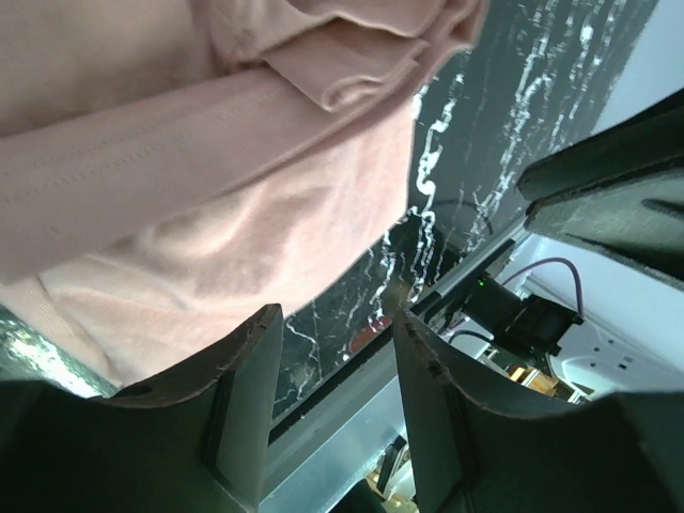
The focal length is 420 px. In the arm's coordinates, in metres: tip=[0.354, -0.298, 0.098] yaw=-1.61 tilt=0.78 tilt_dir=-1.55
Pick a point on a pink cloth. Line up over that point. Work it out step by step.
Pink cloth: pixel (205, 154)
Going straight down, the gripper lands at: (243, 233)
Offset right in the picture ~ -0.015 m
Offset up in the picture ~ 0.054 m
Picture right, in the arm's axes = (cos(yaw), sin(yaw)) = (cos(-1.61), sin(-1.61)) = (-0.039, -0.999)
Picture up, in the arm's axes = (-sin(yaw), cos(yaw)) = (0.999, -0.039)
Move = offset right * picture right + offset up * picture up = -0.015 * (-0.039, -0.999) + 0.054 * (0.999, -0.039) = (0.055, 0.013) m
Target = tip + move = (0.354, -0.298) + (0.055, 0.013) = (0.409, -0.285) m
Distance to move = sqrt(0.055**2 + 0.013**2) = 0.057 m
Lined up before moving (within 0.02 m)? 0.057 >= 0.02, so no
